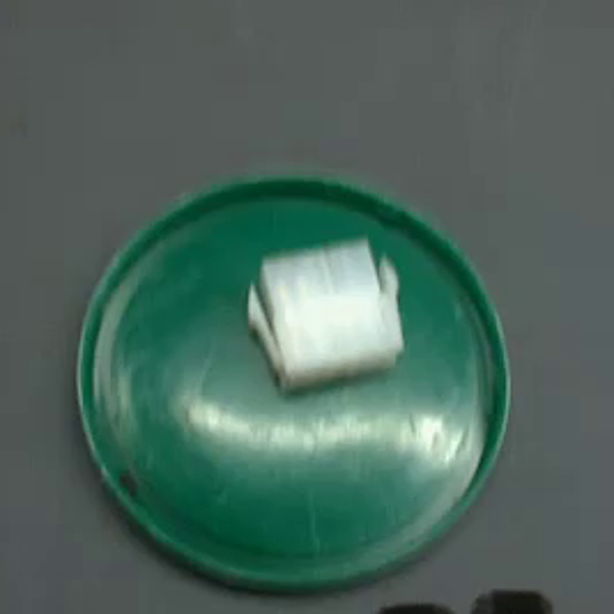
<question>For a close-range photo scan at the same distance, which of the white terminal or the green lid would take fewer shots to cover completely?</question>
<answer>the white terminal</answer>
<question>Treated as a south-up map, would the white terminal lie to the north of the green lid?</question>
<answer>no</answer>
